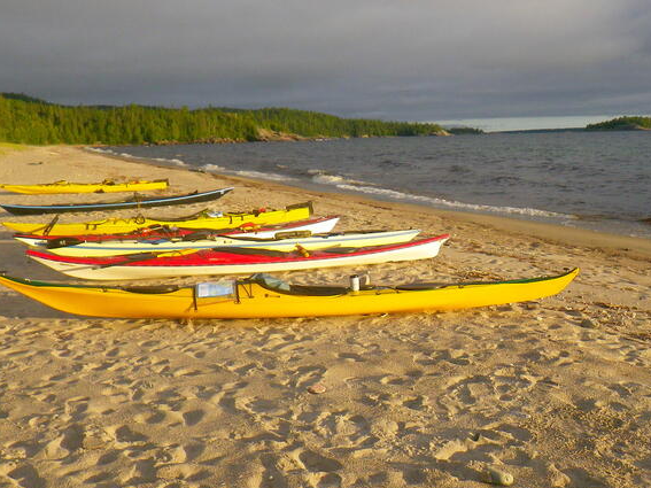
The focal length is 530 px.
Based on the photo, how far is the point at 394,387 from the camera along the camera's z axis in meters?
5.61

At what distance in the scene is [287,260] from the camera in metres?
9.65

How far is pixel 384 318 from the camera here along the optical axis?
7697mm

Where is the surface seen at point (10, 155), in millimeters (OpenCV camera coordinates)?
(-28223, -7934, 46118)

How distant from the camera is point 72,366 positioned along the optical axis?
598cm

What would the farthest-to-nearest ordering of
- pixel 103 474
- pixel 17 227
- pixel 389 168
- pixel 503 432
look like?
pixel 389 168
pixel 17 227
pixel 503 432
pixel 103 474

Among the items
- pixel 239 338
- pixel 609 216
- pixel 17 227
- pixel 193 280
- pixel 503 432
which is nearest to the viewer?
pixel 503 432

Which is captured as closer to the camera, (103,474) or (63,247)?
(103,474)

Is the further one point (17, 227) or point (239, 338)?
point (17, 227)

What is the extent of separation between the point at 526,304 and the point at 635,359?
85.2 inches

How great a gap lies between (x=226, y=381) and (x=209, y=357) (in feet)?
2.38

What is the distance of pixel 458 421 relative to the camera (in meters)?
4.93

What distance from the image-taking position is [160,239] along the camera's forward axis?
10524 millimetres

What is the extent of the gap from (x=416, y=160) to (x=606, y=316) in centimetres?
4976

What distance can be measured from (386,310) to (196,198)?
13135mm

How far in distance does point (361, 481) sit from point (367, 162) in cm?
5384

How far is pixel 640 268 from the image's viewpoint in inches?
468

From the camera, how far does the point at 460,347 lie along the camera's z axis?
6729mm

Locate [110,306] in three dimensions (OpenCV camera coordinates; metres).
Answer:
(-2.93, 0.84, 7.11)

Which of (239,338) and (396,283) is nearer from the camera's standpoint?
(239,338)

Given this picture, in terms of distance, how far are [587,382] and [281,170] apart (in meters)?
42.1

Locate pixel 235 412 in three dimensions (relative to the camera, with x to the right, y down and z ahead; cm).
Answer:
(-86, 161, 503)

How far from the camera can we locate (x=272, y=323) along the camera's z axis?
7.49m
